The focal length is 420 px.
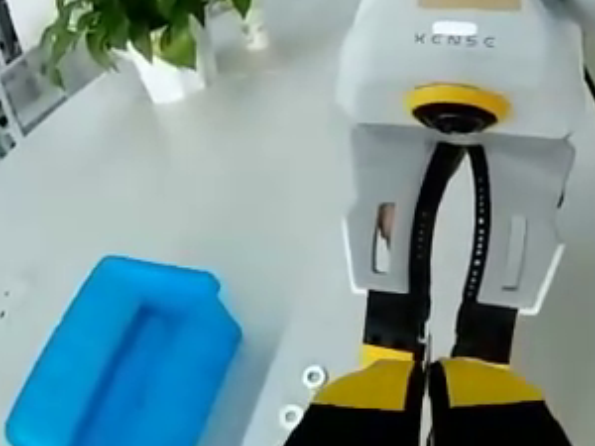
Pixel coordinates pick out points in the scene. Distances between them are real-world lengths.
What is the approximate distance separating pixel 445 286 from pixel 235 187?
0.235m

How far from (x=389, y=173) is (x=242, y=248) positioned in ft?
0.684

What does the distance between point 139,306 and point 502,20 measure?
12.47 inches

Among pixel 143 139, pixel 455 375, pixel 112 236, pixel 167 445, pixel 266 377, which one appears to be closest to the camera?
pixel 455 375

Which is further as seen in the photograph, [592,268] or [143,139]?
[143,139]

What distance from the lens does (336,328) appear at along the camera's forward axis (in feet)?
0.842

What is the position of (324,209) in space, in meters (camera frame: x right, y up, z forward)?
(0.022, 0.011, 0.345)

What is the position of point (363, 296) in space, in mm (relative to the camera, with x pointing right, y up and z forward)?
(42, -48, 267)

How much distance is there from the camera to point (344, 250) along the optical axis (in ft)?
0.993

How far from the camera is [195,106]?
620 mm

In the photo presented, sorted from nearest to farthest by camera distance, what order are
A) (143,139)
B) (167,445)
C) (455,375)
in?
1. (455,375)
2. (167,445)
3. (143,139)

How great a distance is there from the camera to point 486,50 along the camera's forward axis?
3.14 inches

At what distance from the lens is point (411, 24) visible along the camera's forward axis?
8.5 centimetres

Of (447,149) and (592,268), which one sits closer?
(447,149)

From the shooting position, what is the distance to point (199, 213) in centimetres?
39.9

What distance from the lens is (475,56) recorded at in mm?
81

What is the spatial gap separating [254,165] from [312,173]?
0.073 meters

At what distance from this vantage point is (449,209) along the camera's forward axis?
0.971 ft

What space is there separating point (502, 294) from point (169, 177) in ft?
1.351

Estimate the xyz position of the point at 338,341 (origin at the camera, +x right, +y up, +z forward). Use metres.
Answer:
(0.022, -0.072, 0.248)

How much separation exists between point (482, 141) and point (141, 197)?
406 mm

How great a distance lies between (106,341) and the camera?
0.290m

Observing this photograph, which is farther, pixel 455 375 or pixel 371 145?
pixel 371 145
